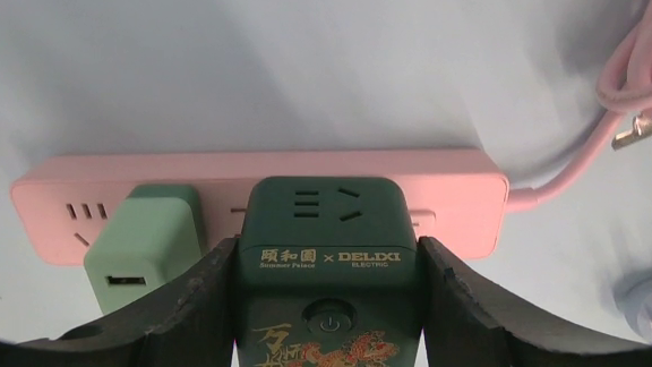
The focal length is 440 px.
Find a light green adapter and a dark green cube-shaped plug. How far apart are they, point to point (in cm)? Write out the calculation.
Light green adapter: pixel (151, 240), depth ≈ 15.5 cm
Dark green cube-shaped plug: pixel (329, 299), depth ≈ 11.9 cm
Gap across the image ≈ 6.5 cm
Depth gap = 15.5 - 11.9 = 3.6 cm
Distance = √(gap across the image² + depth gap²) = √(6.5² + 3.6²) = 7.4 cm
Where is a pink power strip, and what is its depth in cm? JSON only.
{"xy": [68, 197], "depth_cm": 18.3}
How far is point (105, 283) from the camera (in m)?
0.15
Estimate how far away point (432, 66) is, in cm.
18.0
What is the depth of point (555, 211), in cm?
21.9
